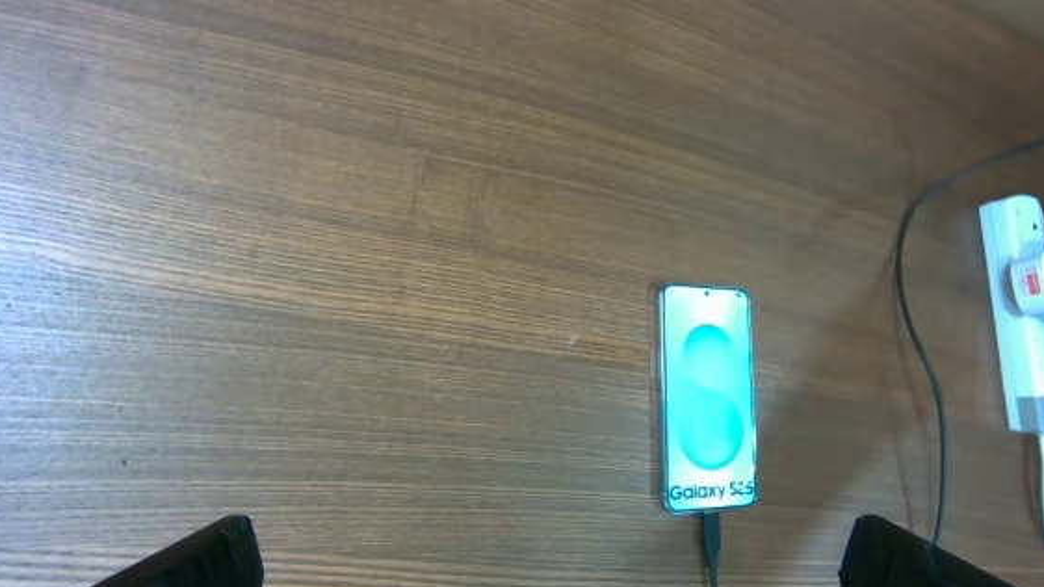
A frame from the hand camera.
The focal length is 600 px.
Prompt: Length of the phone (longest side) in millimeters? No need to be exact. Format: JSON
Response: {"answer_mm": 144}

